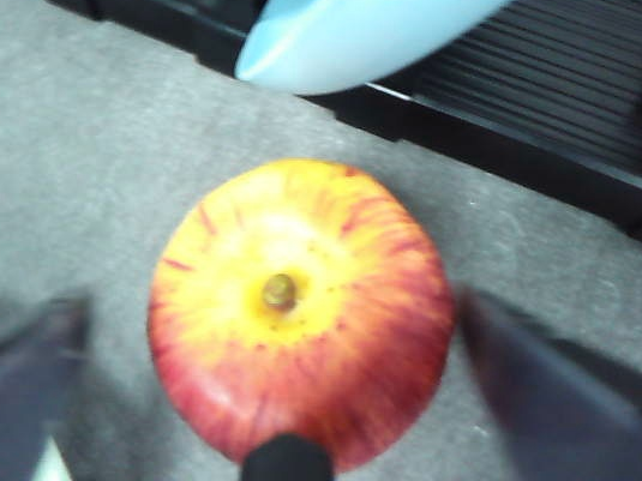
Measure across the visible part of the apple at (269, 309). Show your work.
Real span ≈ 6.2 cm
Edges: (149, 298), (451, 327)
Apparent span = √((451 − 149)² + (327 − 298)²) = 303 px
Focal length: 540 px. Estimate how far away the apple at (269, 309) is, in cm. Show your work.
Depth = focal length × real span ÷ apparent span = 540 × 6.2 ÷ 303 = 11.0 cm
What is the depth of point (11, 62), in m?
0.208
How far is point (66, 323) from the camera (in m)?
0.102
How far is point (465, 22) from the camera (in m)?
0.085
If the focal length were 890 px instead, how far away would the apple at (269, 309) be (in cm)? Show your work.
Depth = focal length × real span ÷ apparent span = 890 × 6.2 ÷ 303 = 18.2 cm
